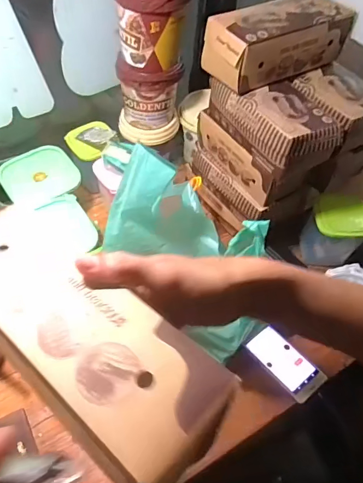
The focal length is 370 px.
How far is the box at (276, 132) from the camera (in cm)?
58.9
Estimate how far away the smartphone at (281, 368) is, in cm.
63.9
